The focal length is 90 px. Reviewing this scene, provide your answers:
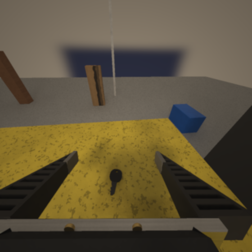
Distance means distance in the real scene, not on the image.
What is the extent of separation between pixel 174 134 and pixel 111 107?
167.7 cm

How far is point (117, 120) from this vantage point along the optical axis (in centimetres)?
148.6

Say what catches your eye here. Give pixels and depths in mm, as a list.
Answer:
- key (114, 179): 158 mm

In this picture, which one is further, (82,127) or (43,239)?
(82,127)

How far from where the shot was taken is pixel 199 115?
1159 millimetres

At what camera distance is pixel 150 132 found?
10.25 inches

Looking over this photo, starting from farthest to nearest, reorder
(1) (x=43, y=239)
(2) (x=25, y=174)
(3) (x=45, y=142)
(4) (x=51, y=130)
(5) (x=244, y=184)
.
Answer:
(5) (x=244, y=184) > (4) (x=51, y=130) > (3) (x=45, y=142) > (2) (x=25, y=174) > (1) (x=43, y=239)

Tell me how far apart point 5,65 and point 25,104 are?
0.66 metres

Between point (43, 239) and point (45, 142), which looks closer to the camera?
point (43, 239)

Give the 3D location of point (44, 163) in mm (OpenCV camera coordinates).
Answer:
(-158, 73, 182)

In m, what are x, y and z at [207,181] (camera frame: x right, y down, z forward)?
(0.139, 0.095, 0.161)

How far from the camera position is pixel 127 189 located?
0.493 feet

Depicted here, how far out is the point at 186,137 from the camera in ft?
3.98

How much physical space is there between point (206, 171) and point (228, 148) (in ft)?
1.33

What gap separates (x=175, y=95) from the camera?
2436 millimetres

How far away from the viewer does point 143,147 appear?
0.714 feet

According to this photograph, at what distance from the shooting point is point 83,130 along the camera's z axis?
0.859ft

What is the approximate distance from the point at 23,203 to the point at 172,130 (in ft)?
0.95
